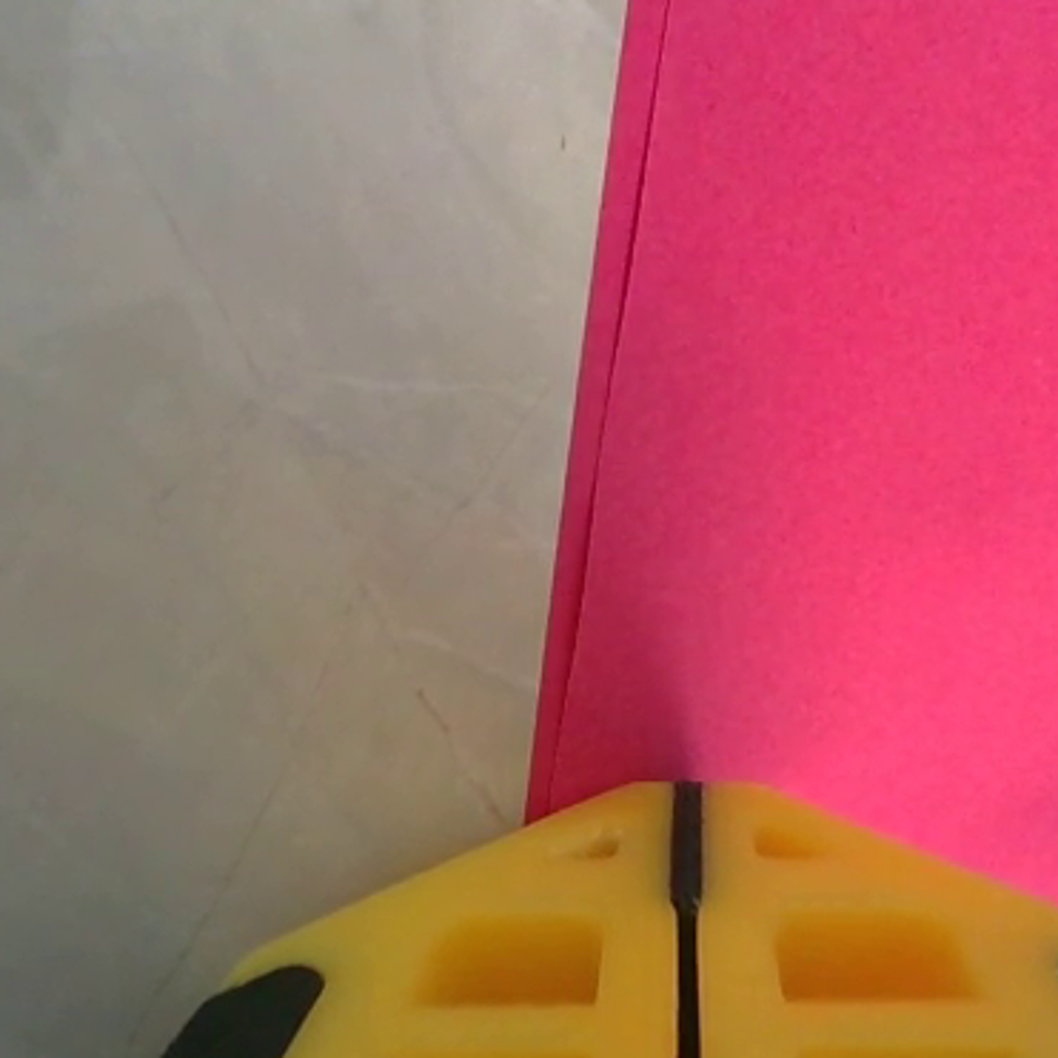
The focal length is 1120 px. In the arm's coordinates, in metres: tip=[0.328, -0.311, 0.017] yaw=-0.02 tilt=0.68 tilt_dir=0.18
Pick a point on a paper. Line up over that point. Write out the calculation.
Paper: pixel (990, 61)
Going straight down, the gripper lands at: (671, 833)
Offset right in the image ~ 0.031 m
Offset up in the image ~ 0.062 m
Image right, in the arm's axes = (cos(yaw), sin(yaw)) = (cos(-0.02), sin(-0.02)) = (1.000, -0.020)
Image up, in the arm's axes = (-sin(yaw), cos(yaw)) = (0.020, 1.000)
Move = offset right * image right + offset up * image up = 0.031 * (1.000, -0.020) + 0.062 * (0.020, 1.000) = (0.032, 0.061) m
New position = tip + move = (0.328, -0.311) + (0.032, 0.061) = (0.360, -0.250) m
Distance to move = sqrt(0.032**2 + 0.061**2) = 0.069 m
Lined up already (within 0.02 m)? 0.069 >= 0.02, so no
